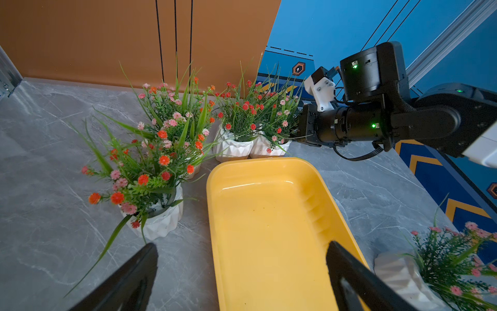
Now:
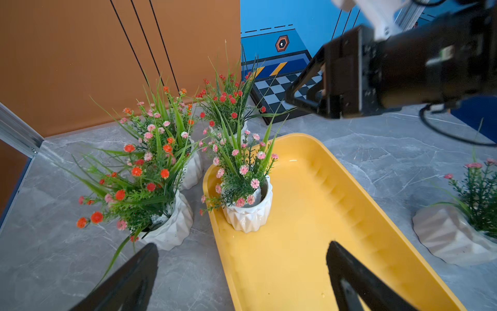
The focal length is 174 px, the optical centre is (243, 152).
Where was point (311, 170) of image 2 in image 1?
[303, 196]
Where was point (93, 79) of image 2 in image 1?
[105, 35]
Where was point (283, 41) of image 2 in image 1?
[299, 67]
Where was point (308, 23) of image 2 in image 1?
[325, 60]
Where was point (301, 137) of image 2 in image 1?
[302, 163]
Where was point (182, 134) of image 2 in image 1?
[204, 130]
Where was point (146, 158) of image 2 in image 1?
[165, 146]
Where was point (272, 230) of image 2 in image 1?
[257, 242]
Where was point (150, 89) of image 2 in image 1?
[162, 66]
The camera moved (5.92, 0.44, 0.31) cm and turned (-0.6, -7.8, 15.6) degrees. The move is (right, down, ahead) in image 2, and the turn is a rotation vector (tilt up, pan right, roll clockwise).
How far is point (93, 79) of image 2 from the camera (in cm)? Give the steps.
In image 1: (105, 35)
Lens distortion: small, but non-square pixels can throw off triangulation
Depth by eye ≈ 43.3 cm
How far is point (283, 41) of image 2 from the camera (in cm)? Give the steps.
In image 1: (299, 67)
Lens distortion: small, but non-square pixels can throw off triangulation
Depth by eye ≈ 53.2 cm
